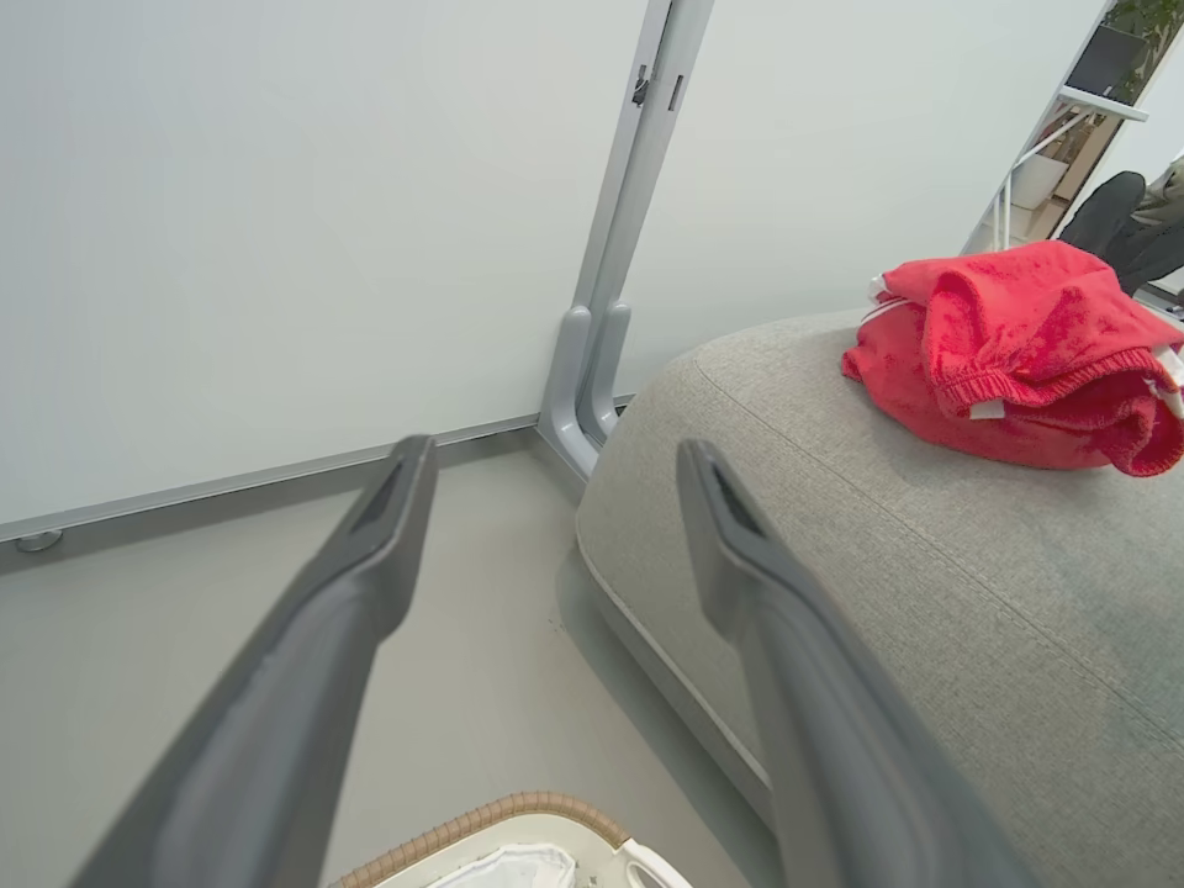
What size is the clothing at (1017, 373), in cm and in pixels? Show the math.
Real size: about 13.9 cm
Endpoints: (1010, 461), (1028, 246)
Size in the image = sqrt((1028 - 1010)^2 + (461 - 246)^2) = 216 px
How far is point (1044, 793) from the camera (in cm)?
29.2
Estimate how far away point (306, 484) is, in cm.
72.0
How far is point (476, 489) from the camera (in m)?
0.78
